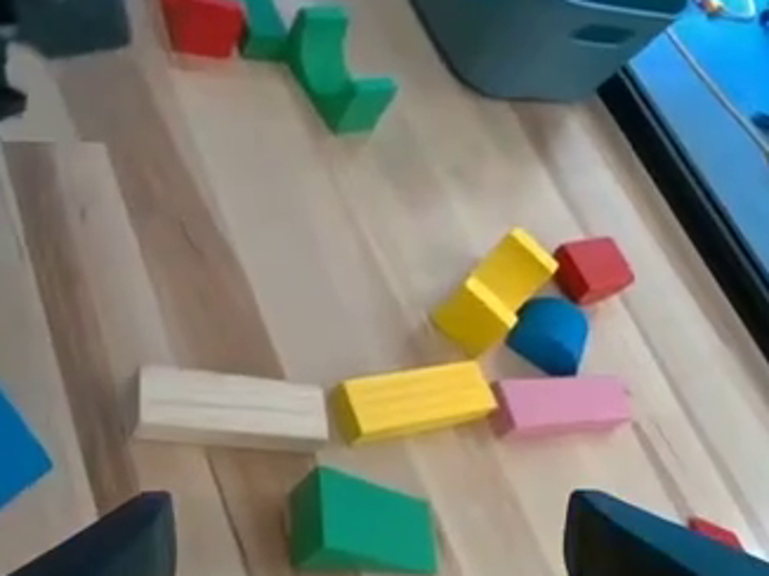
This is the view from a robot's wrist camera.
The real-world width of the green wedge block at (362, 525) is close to 3 cm.
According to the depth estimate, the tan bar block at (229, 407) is 28 cm from the camera.
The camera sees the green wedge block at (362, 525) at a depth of 27 cm.
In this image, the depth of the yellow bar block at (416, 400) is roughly 32 cm.
